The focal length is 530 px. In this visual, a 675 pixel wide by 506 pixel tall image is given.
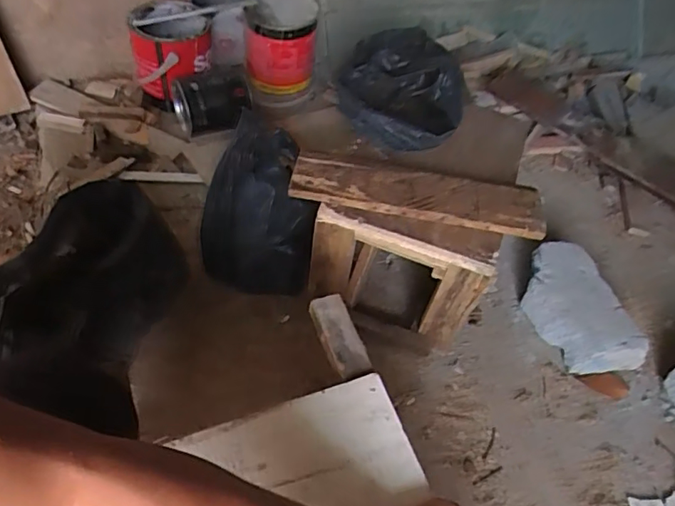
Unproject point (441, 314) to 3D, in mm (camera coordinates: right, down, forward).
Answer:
(141, 83, 722)

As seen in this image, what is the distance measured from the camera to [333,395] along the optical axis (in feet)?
1.60

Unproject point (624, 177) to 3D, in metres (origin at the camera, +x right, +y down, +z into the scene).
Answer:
(0.579, -0.153, 1.078)

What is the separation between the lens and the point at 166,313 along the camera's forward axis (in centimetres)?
74.3

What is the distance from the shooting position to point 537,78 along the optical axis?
1.31 meters

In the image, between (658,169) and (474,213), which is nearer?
(474,213)

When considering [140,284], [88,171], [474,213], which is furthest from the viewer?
[88,171]

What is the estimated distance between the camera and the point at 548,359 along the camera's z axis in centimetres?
80.6

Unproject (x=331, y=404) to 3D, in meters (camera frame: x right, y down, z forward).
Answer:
(-0.005, 0.137, 0.482)

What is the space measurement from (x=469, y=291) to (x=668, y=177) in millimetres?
693

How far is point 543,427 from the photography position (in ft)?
2.42

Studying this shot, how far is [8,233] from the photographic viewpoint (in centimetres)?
88.9

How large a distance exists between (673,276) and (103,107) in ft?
3.66

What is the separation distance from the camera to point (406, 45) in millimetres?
809

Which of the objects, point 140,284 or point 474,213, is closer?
point 474,213

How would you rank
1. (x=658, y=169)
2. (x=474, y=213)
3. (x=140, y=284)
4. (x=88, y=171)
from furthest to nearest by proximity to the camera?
(x=658, y=169)
(x=88, y=171)
(x=140, y=284)
(x=474, y=213)

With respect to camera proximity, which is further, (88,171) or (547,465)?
(88,171)

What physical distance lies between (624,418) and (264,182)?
0.61m

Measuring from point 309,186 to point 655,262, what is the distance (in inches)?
27.45

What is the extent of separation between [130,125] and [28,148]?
0.641 ft

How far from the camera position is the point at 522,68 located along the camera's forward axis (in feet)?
4.28

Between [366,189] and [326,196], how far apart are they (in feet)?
0.16

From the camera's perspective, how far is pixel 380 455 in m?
0.46
